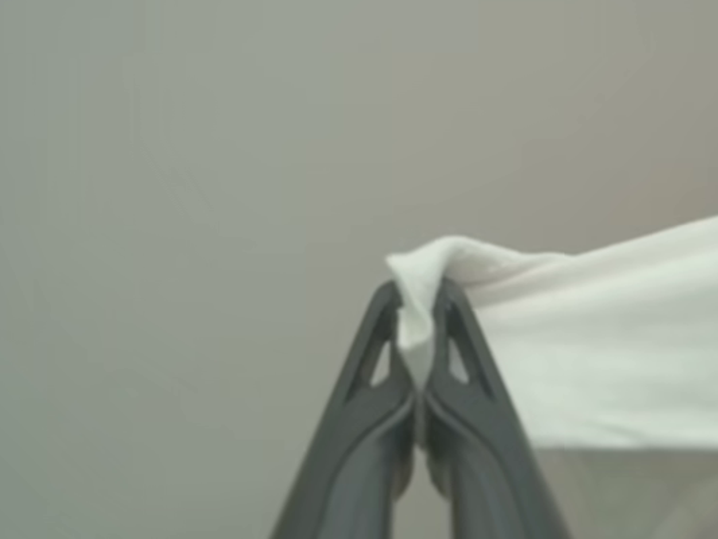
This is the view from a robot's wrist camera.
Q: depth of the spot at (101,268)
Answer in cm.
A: 38.6 centimetres.
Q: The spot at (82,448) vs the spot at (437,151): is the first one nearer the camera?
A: No.
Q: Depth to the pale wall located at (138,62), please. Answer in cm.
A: 34.0 centimetres.
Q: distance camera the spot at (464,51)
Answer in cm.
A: 35.1 centimetres.
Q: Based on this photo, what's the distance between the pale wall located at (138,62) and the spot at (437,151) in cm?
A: 16.5 centimetres.
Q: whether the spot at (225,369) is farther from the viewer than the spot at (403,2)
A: Yes.
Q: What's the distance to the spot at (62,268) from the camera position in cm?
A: 38.3 centimetres.
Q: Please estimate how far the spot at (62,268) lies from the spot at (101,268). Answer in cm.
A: 2.1 centimetres.
